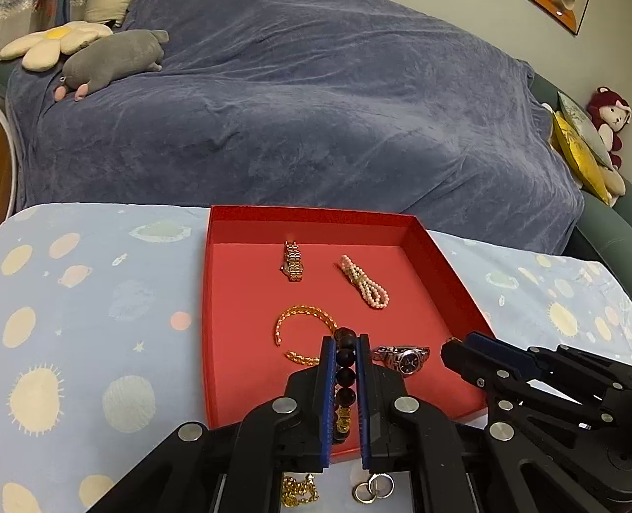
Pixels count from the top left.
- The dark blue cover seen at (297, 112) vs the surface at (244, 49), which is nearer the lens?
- the dark blue cover seen at (297, 112)
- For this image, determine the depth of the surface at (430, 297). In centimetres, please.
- 32.3 centimeters
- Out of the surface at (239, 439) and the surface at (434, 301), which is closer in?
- the surface at (239, 439)
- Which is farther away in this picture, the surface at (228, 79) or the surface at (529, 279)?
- the surface at (228, 79)
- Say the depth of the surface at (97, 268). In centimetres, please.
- 26.1 centimeters
